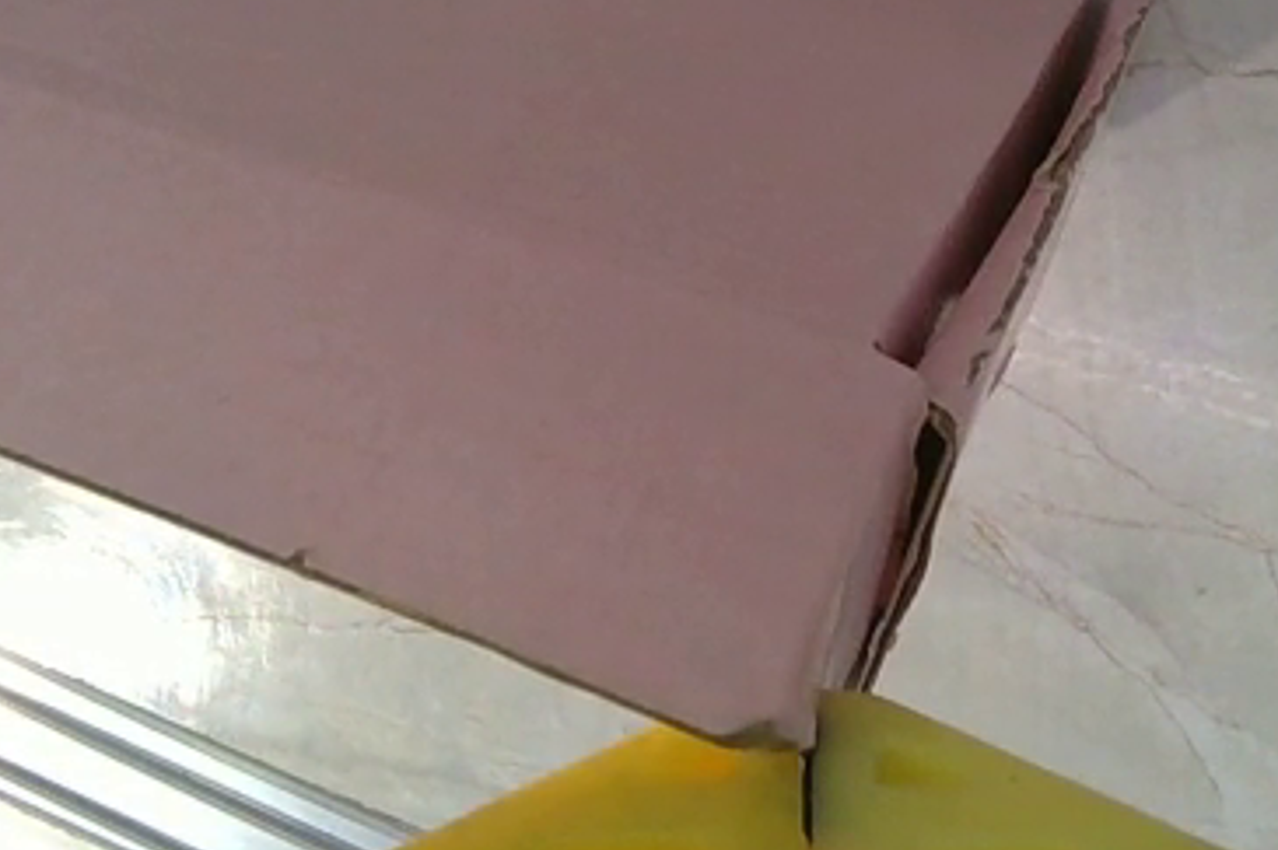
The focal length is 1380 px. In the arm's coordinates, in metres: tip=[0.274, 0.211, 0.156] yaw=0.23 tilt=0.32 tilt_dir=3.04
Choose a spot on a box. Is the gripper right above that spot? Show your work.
Box: pixel (505, 229)
Going straight down, the gripper lands at: (1063, 163)
Error right in the picture ≈ -0.031 m
Error up in the picture ≈ 0.028 m, ignoring height (the point only appears below the landing spot because of the viewpoint)
Picture right, in the arm's axes = (cos(yaw), sin(yaw)) = (cos(0.23), sin(0.23)) = (0.974, 0.228)
Picture up, in the arm's axes = (-sin(yaw), cos(yaw)) = (-0.228, 0.974)
Move = error right * picture right + error up * picture up = -0.031 * (0.974, 0.228) + 0.028 * (-0.228, 0.974) = (-0.037, 0.020) m
New position = tip + move = (0.274, 0.211) + (-0.037, 0.020) = (0.237, 0.231) m
Length of the move = sqrt((-0.037)^2 + 0.020^2) = 0.042 m
Lined up (within 0.02 m)? 0.042 >= 0.02, so no
